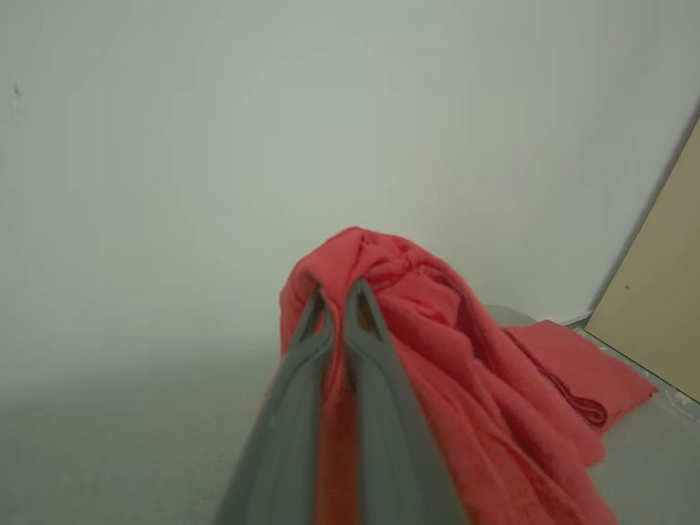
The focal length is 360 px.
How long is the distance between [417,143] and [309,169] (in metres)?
0.19

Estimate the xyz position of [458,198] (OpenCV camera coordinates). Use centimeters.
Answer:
(19.9, -11.7, 67.0)

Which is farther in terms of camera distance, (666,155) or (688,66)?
(666,155)

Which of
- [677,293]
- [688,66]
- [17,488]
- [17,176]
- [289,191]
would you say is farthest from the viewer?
[677,293]

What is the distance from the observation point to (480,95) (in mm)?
598

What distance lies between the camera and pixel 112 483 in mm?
235

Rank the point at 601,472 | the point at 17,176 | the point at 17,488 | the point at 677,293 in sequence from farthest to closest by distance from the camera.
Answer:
the point at 677,293 > the point at 601,472 > the point at 17,176 > the point at 17,488

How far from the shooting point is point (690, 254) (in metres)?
0.94

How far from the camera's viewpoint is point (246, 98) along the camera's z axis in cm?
40.1

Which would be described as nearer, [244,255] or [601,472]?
[601,472]

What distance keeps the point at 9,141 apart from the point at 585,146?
0.99 meters

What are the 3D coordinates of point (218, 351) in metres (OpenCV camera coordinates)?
(-0.196, 0.134, 0.514)

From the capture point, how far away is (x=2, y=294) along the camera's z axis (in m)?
0.34

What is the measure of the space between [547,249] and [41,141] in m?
0.99

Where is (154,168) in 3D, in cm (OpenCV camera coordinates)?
(-21.1, -10.1, 37.5)

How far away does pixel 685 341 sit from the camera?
0.95 m

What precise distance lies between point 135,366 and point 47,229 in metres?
0.21

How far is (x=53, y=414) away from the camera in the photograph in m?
0.28

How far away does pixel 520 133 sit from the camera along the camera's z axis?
2.268ft

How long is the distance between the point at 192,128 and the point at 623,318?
126.9 cm

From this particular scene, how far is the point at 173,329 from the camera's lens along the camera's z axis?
46.0cm

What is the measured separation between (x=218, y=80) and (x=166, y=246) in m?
0.20

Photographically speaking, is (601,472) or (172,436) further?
(601,472)
